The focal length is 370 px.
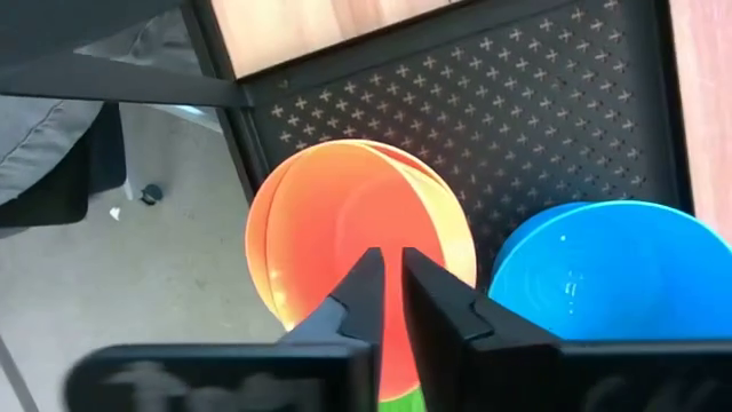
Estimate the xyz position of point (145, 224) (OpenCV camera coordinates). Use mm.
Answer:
(-725, 69, 1221)

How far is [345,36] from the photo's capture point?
21.6 cm

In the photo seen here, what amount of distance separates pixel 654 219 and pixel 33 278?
5.937 feet

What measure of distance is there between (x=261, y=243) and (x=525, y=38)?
0.582 ft

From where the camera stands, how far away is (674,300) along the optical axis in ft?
0.670

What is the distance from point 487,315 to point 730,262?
0.572ft

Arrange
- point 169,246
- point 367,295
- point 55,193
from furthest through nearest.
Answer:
point 169,246, point 55,193, point 367,295

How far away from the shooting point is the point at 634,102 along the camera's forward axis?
0.200 meters

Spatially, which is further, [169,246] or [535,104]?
[169,246]

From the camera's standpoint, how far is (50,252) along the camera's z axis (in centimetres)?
131.1

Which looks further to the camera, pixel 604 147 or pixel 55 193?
pixel 55 193

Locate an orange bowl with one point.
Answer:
(342, 239)

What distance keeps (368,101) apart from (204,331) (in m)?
1.297

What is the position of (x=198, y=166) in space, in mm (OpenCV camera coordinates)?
(-514, -116, 1143)

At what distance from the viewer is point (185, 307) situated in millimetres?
1270

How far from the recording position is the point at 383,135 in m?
0.225

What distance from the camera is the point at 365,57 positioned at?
21.5 cm

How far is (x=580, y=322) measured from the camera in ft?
0.756
